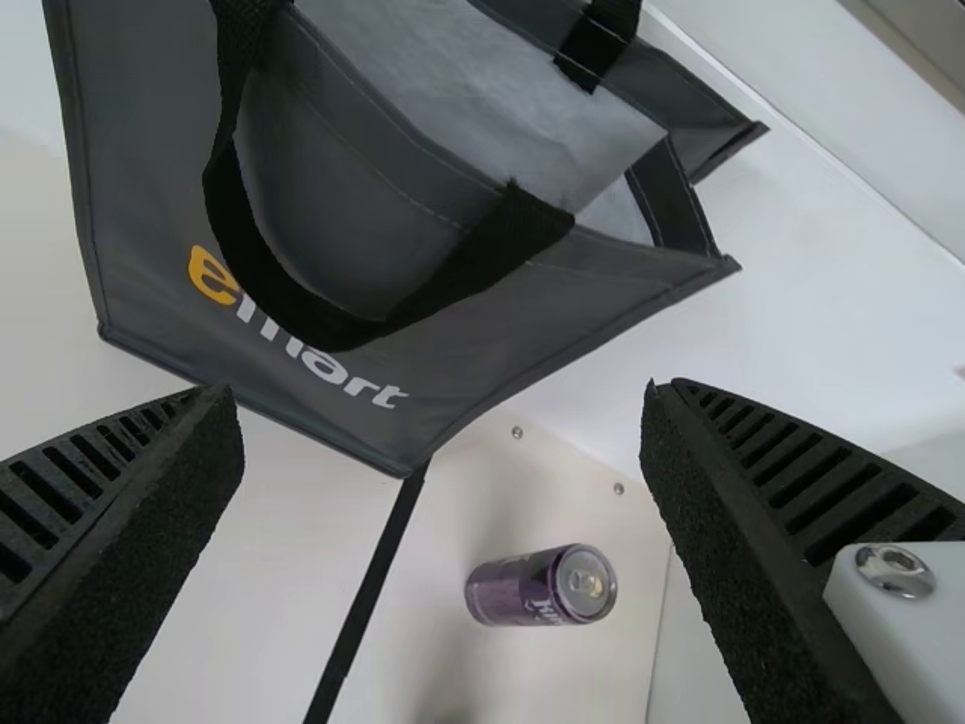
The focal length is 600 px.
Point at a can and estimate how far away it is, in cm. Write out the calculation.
Location: (540, 587)
Edges: (536, 552), (545, 624)
Size in pixels = sqrt((545 - 536)^2 + (624 - 552)^2) = 73 px
Physical size ≈ 5.3 cm
Depth = focal length * physical size / size in pixels = 600 * 5.3 / 73 = 43.6 cm
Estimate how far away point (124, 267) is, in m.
0.38
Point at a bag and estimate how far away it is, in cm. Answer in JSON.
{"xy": [362, 196], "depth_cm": 22.8}
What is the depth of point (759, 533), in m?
0.07
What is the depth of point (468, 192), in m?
0.20
